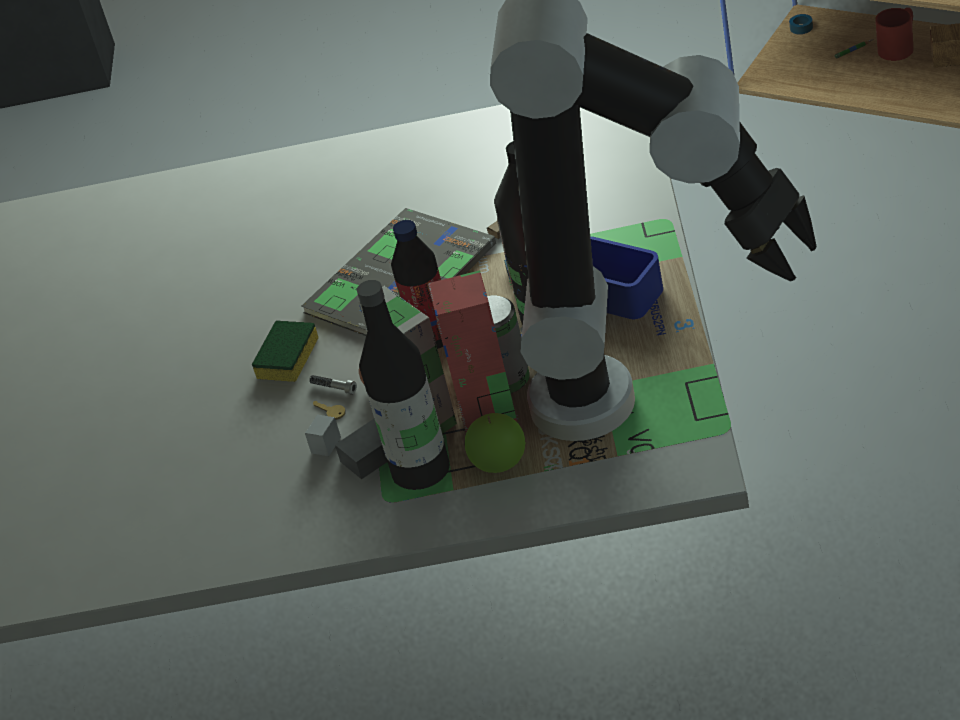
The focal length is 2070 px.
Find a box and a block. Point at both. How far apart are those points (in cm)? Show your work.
Box: at (471, 346), depth ≈ 254.5 cm
Block: at (322, 435), depth ≈ 266.2 cm
Offset in the image plane ≈ 22.3 cm
Depth offset = 266.2 - 254.5 = 11.7 cm
Total distance = √(offset in the image plane² + depth offset²) = √(22.3² + 11.7²) = 25.2 cm
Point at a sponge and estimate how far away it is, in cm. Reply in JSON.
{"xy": [285, 351], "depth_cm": 281.7}
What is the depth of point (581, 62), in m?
2.266
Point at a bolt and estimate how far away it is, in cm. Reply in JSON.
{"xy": [335, 384], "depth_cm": 276.9}
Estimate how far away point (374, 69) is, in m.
4.548
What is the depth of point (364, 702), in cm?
320.0
